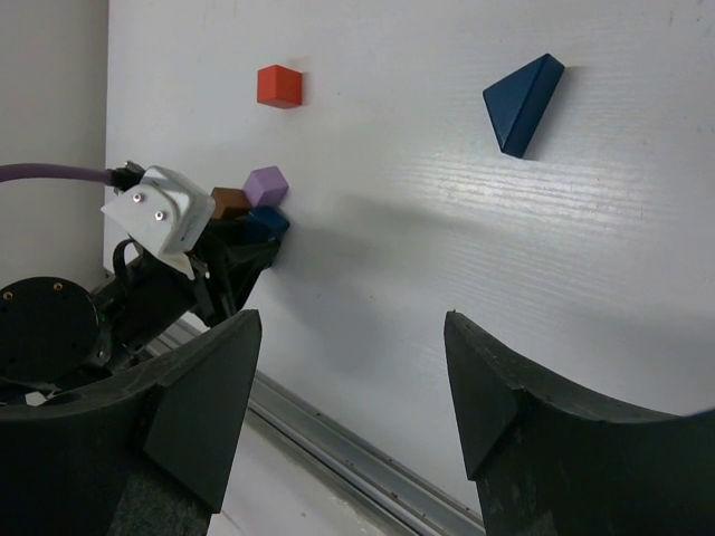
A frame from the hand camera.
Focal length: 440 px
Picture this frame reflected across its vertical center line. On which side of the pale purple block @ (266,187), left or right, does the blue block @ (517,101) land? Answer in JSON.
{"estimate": "left"}

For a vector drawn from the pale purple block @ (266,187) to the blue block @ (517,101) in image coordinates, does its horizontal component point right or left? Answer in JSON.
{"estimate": "right"}

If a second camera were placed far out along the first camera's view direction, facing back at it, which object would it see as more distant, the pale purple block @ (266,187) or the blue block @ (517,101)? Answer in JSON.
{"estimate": "the blue block"}

